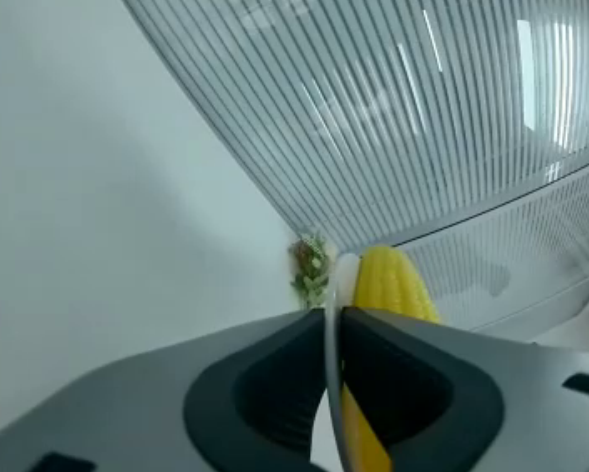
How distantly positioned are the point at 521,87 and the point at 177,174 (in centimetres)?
68.6

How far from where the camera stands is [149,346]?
256mm

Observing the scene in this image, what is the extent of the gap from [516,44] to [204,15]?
586 mm

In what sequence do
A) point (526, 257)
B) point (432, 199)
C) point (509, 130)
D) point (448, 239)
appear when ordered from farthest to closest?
point (526, 257)
point (448, 239)
point (432, 199)
point (509, 130)

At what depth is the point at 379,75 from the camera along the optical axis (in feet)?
1.23

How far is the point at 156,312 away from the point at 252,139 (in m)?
0.36

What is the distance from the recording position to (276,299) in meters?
0.50

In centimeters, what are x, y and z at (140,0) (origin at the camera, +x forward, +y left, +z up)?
(29.2, 28.5, 38.0)

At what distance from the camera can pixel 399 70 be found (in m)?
0.36

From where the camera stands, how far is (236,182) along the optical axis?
48.4 cm

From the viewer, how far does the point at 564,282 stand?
3.217 feet

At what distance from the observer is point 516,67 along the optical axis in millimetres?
312

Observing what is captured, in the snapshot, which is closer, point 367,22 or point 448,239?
point 367,22

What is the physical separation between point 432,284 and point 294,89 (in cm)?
84.3

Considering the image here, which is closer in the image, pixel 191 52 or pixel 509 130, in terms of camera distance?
pixel 191 52

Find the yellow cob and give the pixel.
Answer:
[381, 281]

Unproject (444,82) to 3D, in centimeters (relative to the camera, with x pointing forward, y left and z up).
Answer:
(36.8, -28.3, 28.9)

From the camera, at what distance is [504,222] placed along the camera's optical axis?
62.4 cm
